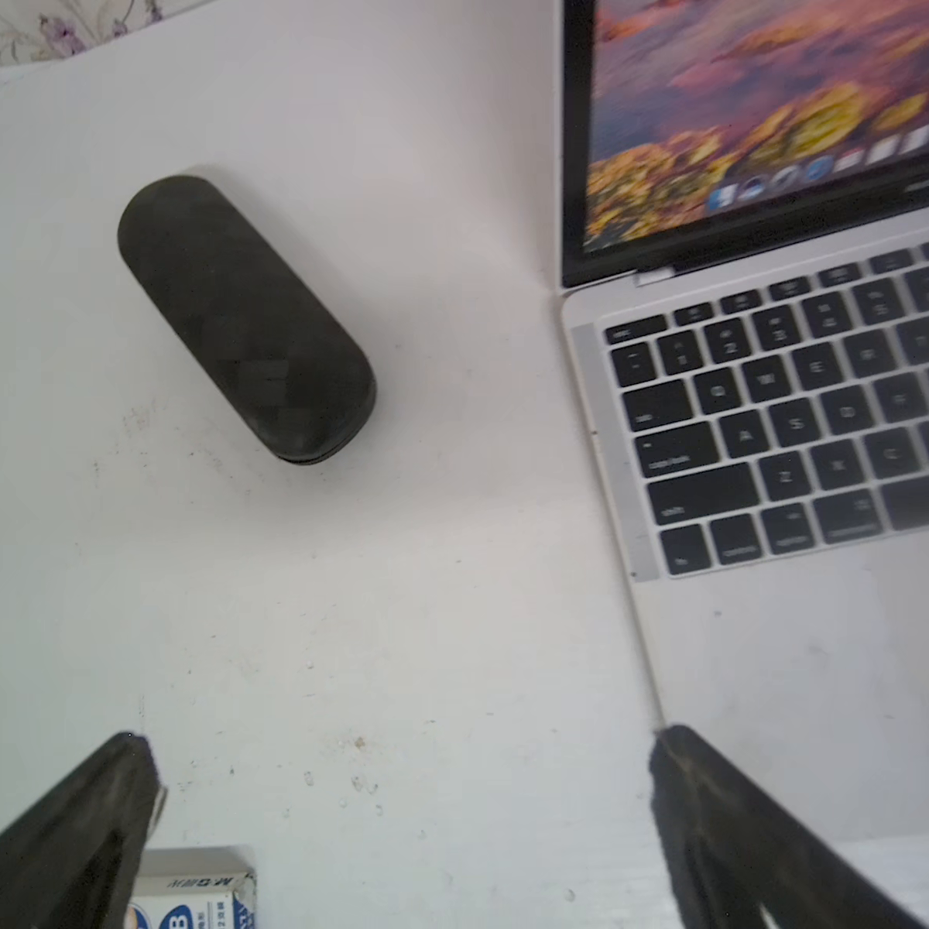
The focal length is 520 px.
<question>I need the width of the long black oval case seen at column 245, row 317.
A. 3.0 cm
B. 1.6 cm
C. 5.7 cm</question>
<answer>C</answer>
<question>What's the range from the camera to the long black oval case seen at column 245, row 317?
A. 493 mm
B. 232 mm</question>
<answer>B</answer>
